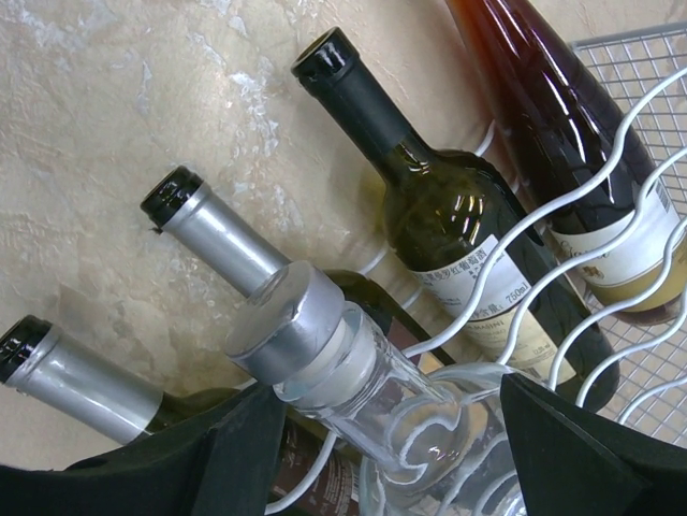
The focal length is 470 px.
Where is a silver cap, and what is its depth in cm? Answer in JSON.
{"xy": [290, 314], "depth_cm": 11.2}
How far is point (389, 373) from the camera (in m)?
0.133
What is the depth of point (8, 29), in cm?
19.8
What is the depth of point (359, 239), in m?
0.295
